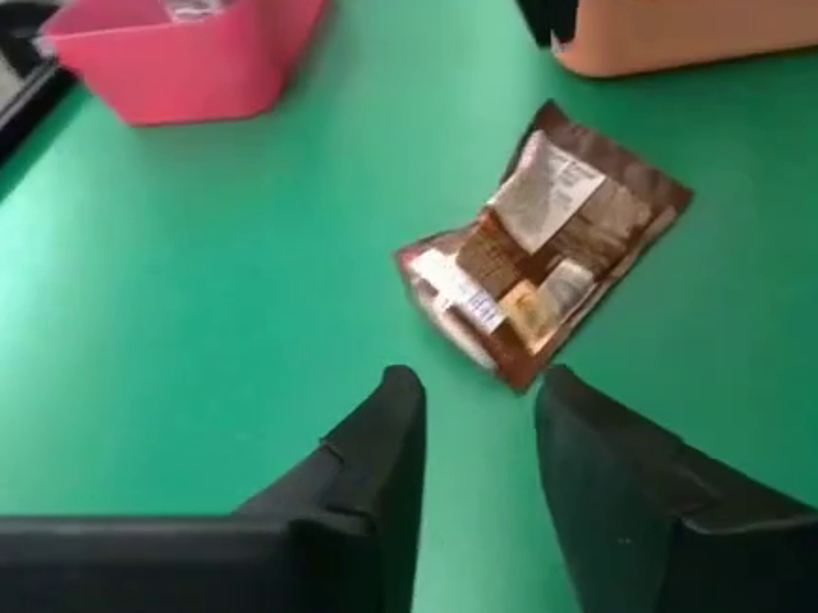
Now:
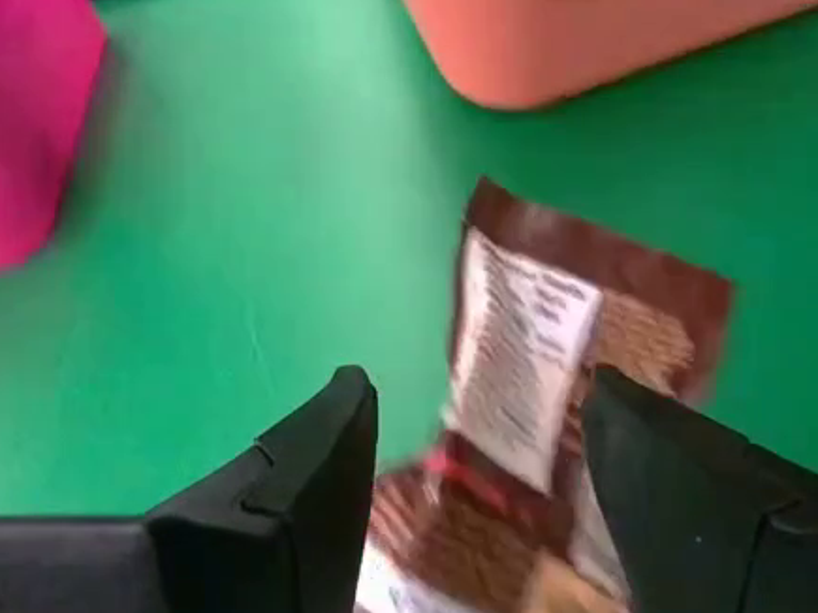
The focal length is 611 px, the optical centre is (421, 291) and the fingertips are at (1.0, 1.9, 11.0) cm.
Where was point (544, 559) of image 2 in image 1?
[524, 282]
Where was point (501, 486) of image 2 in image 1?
[510, 242]
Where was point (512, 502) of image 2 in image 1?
[513, 252]
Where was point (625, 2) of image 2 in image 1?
[683, 12]
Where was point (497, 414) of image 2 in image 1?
[519, 211]
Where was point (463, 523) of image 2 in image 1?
[485, 250]
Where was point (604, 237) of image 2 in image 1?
[615, 148]
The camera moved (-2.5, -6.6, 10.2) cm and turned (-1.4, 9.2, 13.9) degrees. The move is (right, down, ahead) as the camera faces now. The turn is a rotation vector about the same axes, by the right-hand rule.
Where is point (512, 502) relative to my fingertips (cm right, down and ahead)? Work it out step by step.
In image 1: (513, 252)
Lens distortion: small
With the camera's turn undone = (513, 252) rotated by (1.4, -9.2, -13.9) degrees = (402, 229)
Shift in y = 229 - 502 = -273 px
Pixels from centre = 229 - 291 = -62 px
Depth = (focal length × move down - pixels from centre × move ahead) / shift = (611 × (-6.6) - (-62) × 10.2) / (-273) = (-4032.6 - (-632.4)) / (-273) = -3400.2 / (-273) = 12.5 cm
Right of the camera = (x - centre x) × depth / focal length = (512 - 421) × 12.5 / 611 = 1.9 cm
Down from the camera = (y - centre y) × depth / focal length = (502 - 291) × 12.5 / 611 = 4.3 cm
From the fingertips = (right, down, depth) - fingertips = (1.9, 4.3, 12.5) - (1.0, 1.9, 11.0) = (0.9, 2.4, 1.5) cm
Is that point where the fingertips would close? no
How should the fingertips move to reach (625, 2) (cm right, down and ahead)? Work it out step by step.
In image 1: (683, 12)
Lens distortion: small
With the camera's turn undone = (683, 12) rotated by (1.4, -9.2, -13.9) degrees = (504, -35)
Shift in x = 504 - 625 = -121 px
Pixels from centre = 504 - 421 = 83 px
Depth = (focal length × move right - pixels from centre × move ahead) / shift = (611 × (-2.5) - 83 × 10.2) / (-121) = (-1527.5 - 846.6) / (-121) = -2374.1 / (-121) = 19.6 cm
Right of the camera = (x - centre x) × depth / focal length = (625 - 421) × 19.6 / 611 = 6.5 cm
Down from the camera = (y - centre y) × depth / focal length = (2 - 291) × 19.6 / 611 = -9.3 cm
From the fingertips = (right, down, depth) - fingertips = (6.5, -9.3, 19.6) - (1.0, 1.9, 11.0) = (5.5, -11.2, 8.6) cm
Is that point where the fingertips would close? no
